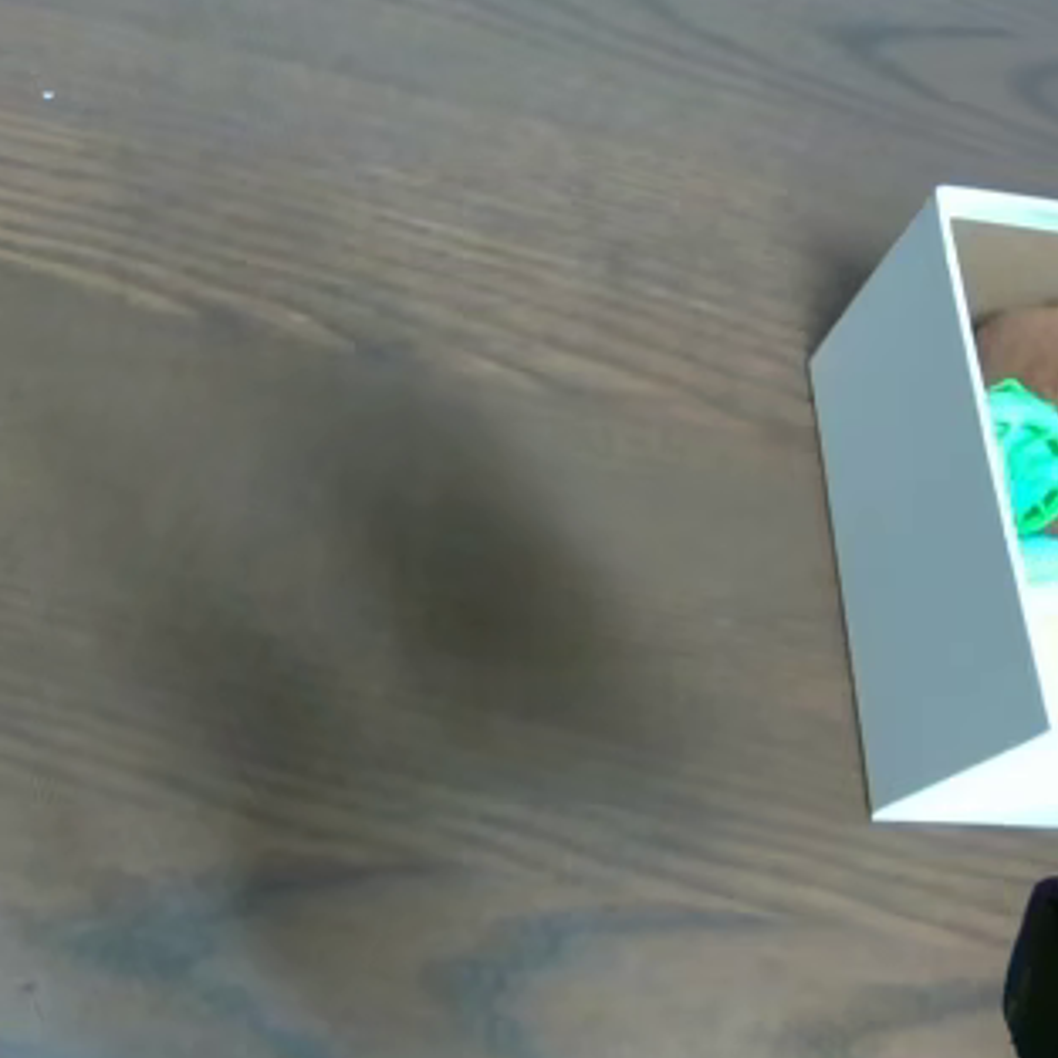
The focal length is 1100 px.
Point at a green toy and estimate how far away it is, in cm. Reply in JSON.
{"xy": [1039, 444], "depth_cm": 34.6}
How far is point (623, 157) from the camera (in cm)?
48.3
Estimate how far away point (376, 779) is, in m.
0.348
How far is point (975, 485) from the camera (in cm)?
32.2
